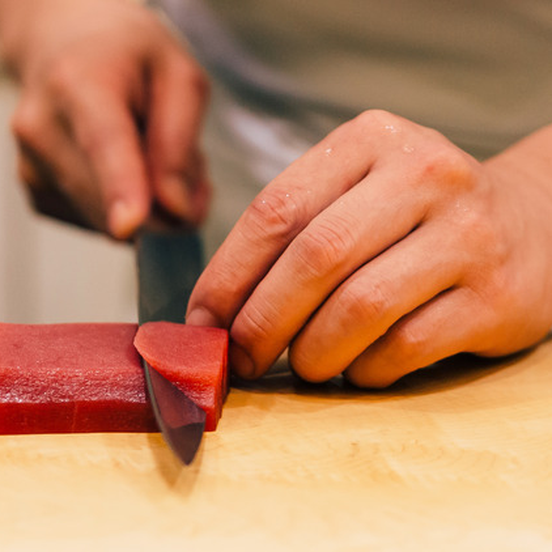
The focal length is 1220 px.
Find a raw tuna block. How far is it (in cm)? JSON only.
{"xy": [88, 377], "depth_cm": 40.8}
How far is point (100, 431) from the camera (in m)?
0.411
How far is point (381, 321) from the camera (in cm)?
42.1
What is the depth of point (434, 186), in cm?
43.1
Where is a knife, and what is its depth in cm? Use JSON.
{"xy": [169, 305], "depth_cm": 48.3}
